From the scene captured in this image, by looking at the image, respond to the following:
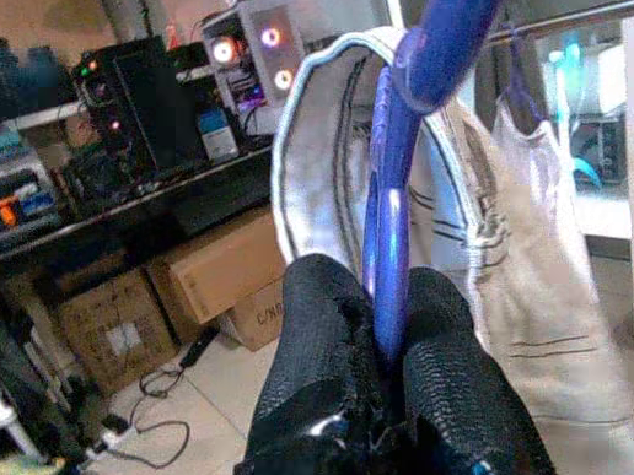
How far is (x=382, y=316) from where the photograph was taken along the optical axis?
0.07 m

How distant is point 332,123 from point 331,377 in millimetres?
129

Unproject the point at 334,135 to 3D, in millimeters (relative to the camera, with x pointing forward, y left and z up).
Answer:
(180, -7, 37)

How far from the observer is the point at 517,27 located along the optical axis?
61.4 cm

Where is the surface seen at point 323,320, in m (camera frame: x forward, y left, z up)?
(0.074, -0.001, -0.013)

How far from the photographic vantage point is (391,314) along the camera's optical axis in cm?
7.1

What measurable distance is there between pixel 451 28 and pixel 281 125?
12.8 centimetres

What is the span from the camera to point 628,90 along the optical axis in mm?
955

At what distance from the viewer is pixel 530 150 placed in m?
0.62

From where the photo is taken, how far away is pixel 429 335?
71 mm

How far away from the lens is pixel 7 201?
4.579 feet

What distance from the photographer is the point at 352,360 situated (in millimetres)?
65

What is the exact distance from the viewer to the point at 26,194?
144.7 cm

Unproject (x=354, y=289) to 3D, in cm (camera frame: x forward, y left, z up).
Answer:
(8.4, -0.6, -0.9)
